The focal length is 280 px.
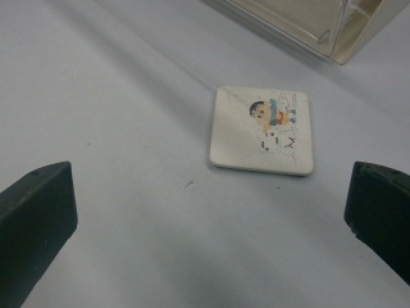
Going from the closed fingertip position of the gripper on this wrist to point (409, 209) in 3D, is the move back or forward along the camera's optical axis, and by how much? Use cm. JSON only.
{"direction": "back", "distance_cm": 4.0}

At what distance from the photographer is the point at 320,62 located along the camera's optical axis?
0.655ft

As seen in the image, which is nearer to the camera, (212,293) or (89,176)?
(212,293)

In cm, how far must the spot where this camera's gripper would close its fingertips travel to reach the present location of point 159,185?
5.2

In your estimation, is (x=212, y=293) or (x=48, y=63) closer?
(x=212, y=293)

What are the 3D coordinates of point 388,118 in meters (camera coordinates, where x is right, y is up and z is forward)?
(0.112, 0.022, 0.178)

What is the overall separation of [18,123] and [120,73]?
76 mm

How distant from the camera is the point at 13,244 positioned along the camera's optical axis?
0.059m

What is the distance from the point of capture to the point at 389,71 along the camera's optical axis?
0.643 ft

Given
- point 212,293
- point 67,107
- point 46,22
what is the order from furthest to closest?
point 46,22
point 67,107
point 212,293

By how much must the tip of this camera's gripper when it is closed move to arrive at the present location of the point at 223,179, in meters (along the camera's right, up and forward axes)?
(0.009, -0.008, 0.046)

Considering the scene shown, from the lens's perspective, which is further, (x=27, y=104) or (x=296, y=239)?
(x=27, y=104)

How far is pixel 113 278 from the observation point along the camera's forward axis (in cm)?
13.4

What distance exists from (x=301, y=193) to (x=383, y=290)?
0.183 feet

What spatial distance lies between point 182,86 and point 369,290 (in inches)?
6.01

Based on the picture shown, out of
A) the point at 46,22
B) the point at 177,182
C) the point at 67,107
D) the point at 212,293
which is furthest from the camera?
the point at 46,22

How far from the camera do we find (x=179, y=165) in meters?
0.162

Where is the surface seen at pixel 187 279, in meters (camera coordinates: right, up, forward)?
(-0.009, -0.061, 0.135)

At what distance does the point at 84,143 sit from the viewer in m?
0.168

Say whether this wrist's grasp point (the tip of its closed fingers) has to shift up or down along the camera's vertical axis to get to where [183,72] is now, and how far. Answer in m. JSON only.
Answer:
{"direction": "up", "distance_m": 0.064}

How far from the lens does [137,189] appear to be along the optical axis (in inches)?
6.11

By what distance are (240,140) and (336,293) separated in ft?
0.292

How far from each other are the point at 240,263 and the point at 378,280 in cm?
6.5

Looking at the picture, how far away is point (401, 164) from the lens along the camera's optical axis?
0.539 feet

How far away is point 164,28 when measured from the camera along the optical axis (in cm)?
21.6

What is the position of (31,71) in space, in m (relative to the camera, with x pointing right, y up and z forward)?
(-0.128, 0.061, 0.195)

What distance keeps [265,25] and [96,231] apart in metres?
0.189
